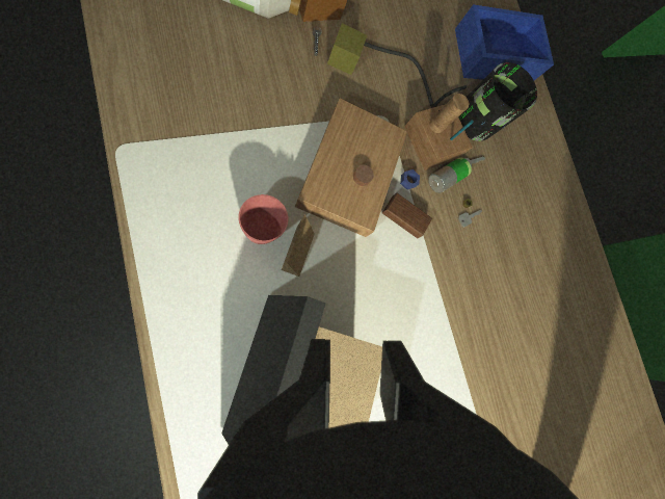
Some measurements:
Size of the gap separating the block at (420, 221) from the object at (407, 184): 1.0 inches
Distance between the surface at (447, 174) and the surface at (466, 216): 3.1 inches
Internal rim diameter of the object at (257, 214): 2.2 inches
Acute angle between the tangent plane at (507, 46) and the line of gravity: 90 deg
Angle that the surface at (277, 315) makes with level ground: 75 deg
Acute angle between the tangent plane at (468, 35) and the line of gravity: 0 deg
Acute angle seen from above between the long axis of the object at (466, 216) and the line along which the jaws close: 28 deg
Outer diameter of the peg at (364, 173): 1.0 inches
